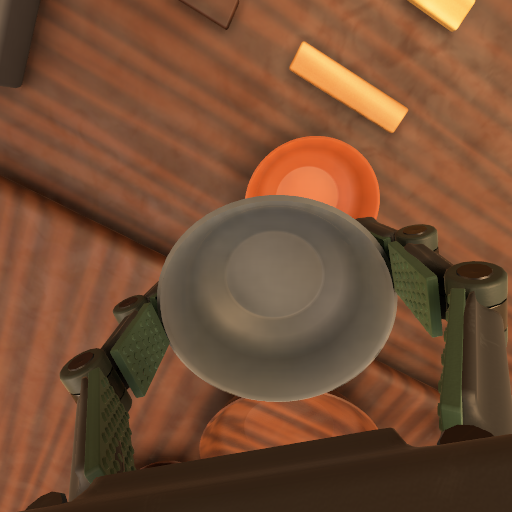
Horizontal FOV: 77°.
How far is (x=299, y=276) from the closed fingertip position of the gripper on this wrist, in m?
0.02

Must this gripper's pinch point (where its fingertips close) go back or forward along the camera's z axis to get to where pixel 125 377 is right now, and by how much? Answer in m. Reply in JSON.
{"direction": "back", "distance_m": 0.047}

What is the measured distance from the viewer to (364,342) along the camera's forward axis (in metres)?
0.16

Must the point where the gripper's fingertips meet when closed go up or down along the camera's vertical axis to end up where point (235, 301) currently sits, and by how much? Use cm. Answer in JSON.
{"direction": "down", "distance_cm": 1.9}

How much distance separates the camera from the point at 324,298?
0.18m

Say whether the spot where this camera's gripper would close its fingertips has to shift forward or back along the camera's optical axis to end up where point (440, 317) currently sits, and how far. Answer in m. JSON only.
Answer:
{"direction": "back", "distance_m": 0.063}

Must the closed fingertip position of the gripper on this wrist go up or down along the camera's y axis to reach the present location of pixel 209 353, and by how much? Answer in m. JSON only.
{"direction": "down", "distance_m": 0.044}

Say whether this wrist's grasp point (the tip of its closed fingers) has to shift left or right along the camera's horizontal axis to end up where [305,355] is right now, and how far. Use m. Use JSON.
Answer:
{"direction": "right", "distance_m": 0.021}

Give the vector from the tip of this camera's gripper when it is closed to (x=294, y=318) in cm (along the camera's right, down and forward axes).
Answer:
(1.6, 2.9, 2.3)

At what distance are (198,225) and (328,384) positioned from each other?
104 mm

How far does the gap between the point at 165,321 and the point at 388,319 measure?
0.340ft

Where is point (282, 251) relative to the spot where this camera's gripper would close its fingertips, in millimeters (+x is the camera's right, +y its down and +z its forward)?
(7, -10, 8)

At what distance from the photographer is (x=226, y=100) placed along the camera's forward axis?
0.37 m

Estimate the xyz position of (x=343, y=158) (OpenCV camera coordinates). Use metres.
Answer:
(0.100, -0.111, 0.368)

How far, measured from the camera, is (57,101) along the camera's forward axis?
38.0 cm

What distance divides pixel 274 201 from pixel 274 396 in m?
0.10

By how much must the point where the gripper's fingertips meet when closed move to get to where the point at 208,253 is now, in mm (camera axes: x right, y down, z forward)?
(-33, -9, 2)

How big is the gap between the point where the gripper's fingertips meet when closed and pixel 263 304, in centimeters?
3.0

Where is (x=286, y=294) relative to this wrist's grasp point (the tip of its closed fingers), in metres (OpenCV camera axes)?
(0.010, 0.014, 0.018)

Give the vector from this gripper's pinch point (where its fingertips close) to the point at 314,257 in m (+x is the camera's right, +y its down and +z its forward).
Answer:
(0.025, -0.007, 0.008)
